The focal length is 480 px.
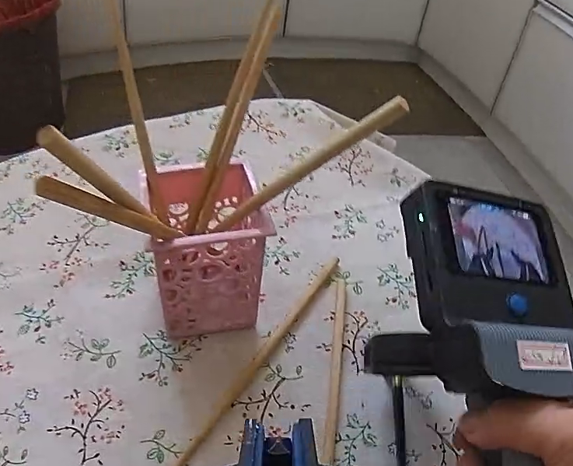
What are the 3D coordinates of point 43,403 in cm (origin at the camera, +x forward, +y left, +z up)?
(28.7, 16.9, -11.2)

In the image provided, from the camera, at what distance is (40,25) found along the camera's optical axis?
0.76 m

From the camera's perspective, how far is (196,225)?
329mm

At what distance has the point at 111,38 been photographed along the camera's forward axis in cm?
107.8

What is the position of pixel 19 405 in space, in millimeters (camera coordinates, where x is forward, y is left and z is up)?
(282, 188, -113)

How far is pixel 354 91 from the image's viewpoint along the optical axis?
1.21m

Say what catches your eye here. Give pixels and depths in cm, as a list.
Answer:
- pink perforated holder [208,264]: 29.3 cm
- brown bin [6,70]: 76.8 cm

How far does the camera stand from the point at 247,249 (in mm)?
292

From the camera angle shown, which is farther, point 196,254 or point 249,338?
point 249,338

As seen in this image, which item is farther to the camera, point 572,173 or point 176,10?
point 176,10

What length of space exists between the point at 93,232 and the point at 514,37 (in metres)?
0.98

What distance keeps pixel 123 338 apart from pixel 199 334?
5.7 cm

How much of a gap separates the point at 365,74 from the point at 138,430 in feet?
3.95

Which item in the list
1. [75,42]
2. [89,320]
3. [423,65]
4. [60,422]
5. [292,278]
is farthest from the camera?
[423,65]

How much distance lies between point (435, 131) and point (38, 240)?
0.97 meters

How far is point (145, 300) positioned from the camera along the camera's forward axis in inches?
14.18

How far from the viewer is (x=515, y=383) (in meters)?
0.15

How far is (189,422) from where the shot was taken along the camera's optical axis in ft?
0.96
